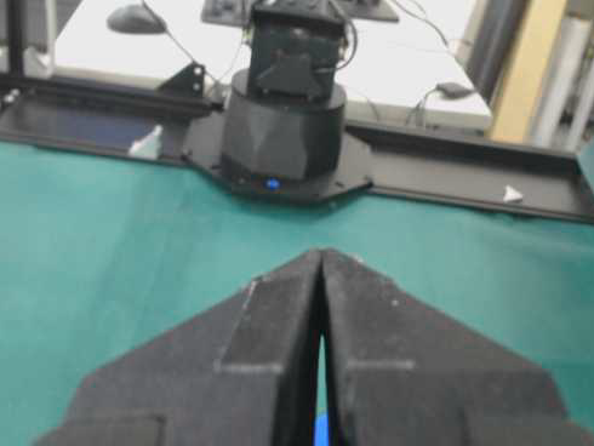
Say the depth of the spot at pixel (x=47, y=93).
90.5 centimetres

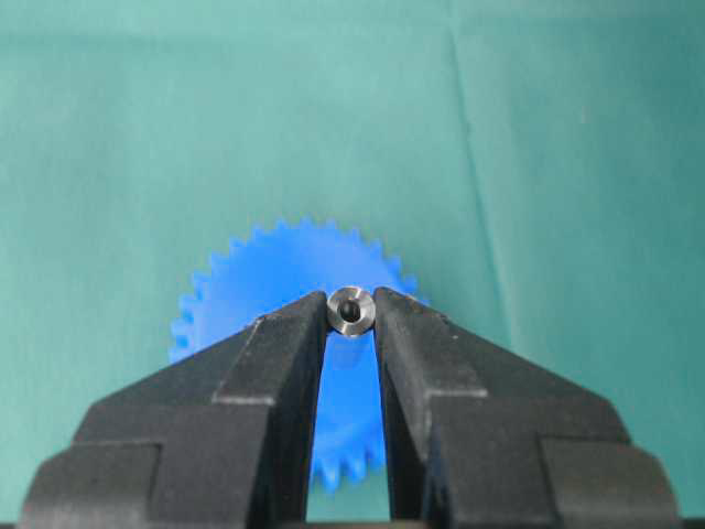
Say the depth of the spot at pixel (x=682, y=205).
31.4 centimetres

